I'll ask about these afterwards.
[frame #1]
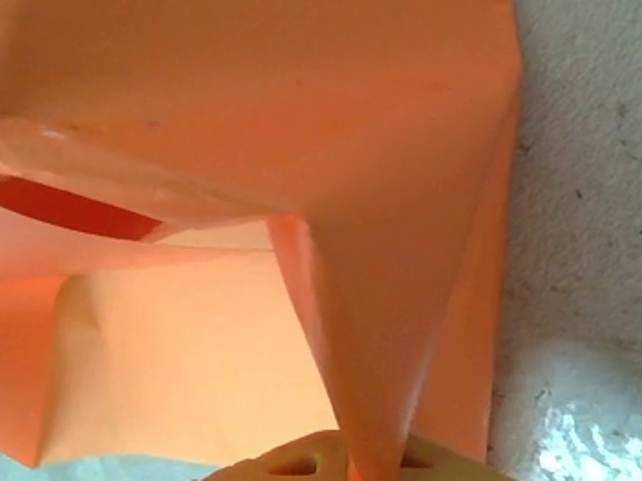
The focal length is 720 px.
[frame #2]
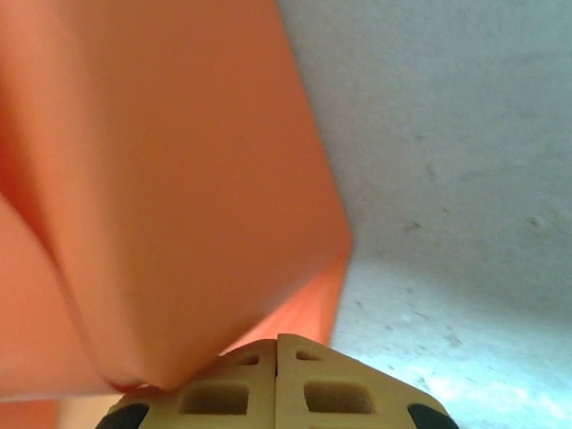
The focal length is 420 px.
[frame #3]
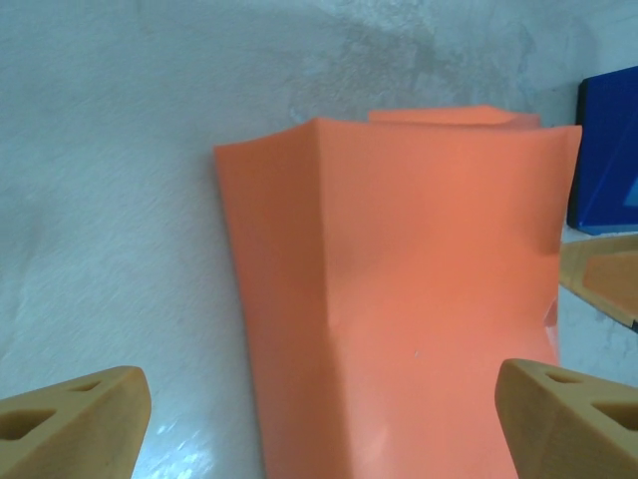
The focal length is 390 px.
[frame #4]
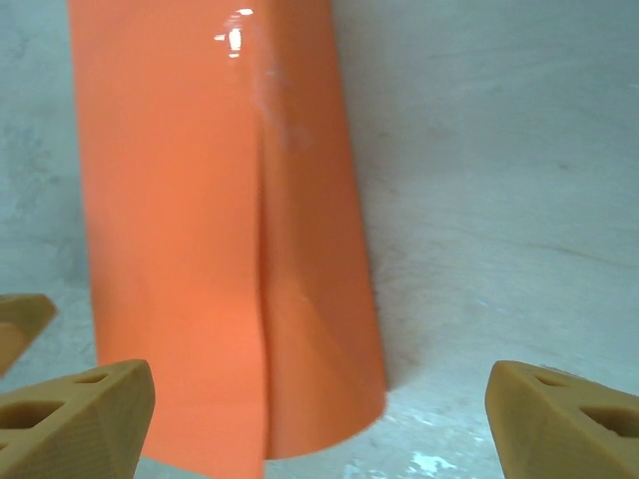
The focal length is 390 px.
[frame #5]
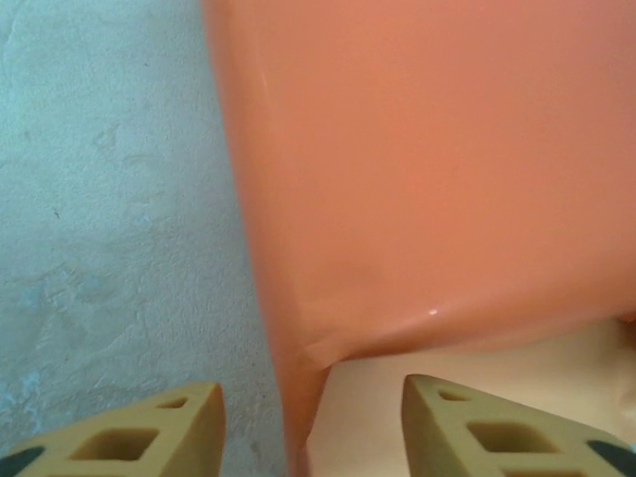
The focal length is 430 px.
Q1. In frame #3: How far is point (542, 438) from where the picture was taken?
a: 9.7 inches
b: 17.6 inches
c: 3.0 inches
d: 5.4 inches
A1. c

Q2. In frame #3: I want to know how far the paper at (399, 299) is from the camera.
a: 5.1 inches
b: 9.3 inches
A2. a

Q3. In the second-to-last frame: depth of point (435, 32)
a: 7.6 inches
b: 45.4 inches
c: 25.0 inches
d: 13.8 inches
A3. a

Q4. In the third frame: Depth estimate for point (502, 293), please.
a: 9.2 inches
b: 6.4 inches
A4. b

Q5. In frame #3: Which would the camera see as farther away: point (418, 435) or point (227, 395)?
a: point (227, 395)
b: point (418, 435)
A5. a

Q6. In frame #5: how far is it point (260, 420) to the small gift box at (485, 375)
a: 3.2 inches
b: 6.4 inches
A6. a

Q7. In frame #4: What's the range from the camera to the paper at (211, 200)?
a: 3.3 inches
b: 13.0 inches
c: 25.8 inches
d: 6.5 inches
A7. d

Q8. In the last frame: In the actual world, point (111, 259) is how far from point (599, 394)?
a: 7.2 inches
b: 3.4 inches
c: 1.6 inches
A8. a

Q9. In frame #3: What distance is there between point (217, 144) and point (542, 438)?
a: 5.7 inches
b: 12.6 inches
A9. a

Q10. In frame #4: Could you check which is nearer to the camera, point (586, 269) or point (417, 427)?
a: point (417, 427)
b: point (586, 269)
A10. b

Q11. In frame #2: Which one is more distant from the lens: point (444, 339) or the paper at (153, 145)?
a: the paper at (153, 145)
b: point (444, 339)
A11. b

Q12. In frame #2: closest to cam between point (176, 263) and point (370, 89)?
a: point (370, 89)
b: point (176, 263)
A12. b

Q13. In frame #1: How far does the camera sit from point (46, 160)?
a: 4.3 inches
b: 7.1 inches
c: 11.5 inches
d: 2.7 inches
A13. d

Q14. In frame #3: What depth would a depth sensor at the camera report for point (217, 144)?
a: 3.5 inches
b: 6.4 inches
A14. b

